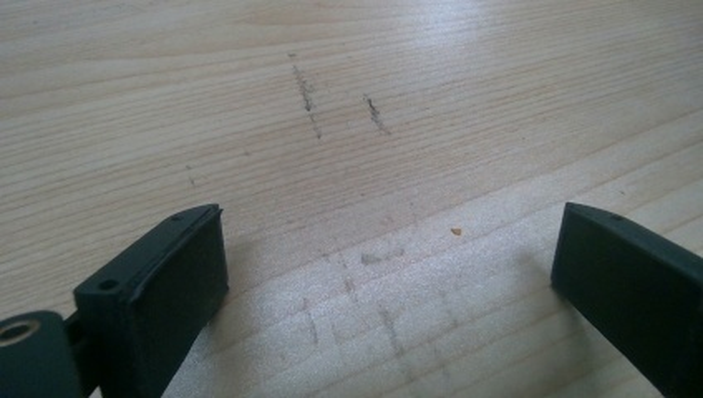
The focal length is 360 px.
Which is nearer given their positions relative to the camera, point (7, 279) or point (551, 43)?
point (7, 279)

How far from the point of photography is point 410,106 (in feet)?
0.41

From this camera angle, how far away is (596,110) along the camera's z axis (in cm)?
12.6

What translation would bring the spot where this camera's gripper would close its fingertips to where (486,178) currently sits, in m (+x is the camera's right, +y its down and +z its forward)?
(0.033, -0.014, 0.000)

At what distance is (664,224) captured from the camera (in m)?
0.11

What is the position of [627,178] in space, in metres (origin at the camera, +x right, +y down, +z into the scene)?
(0.087, -0.007, 0.113)

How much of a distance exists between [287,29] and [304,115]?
0.04 metres

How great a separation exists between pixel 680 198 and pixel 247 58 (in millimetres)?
154

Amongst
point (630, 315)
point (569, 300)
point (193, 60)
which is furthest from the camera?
point (193, 60)

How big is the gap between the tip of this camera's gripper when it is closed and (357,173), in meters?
0.02

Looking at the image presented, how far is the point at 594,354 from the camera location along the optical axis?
90mm

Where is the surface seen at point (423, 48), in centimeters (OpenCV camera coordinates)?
(2.8, -5.8, 14.0)

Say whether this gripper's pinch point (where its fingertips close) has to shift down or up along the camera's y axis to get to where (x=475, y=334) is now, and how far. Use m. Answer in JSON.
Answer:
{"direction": "down", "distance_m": 0.028}

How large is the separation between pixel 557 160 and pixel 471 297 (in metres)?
0.06

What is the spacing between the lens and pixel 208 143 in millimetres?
120

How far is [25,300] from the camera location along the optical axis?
3.82 inches

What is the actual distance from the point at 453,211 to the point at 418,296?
0.092 feet

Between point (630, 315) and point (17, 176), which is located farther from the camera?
point (17, 176)

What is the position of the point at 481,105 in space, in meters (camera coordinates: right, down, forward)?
(0.046, -0.033, 0.127)

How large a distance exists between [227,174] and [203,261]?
0.04 meters

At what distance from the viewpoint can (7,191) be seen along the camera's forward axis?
0.368 feet

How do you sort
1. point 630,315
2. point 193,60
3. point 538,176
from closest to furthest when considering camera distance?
1. point 630,315
2. point 538,176
3. point 193,60

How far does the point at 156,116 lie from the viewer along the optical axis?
0.12 meters

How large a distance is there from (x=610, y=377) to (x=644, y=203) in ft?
0.18

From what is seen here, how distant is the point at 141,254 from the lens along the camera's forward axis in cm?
6.3

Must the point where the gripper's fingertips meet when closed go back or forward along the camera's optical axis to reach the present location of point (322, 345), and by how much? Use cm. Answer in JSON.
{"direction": "back", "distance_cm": 2.2}
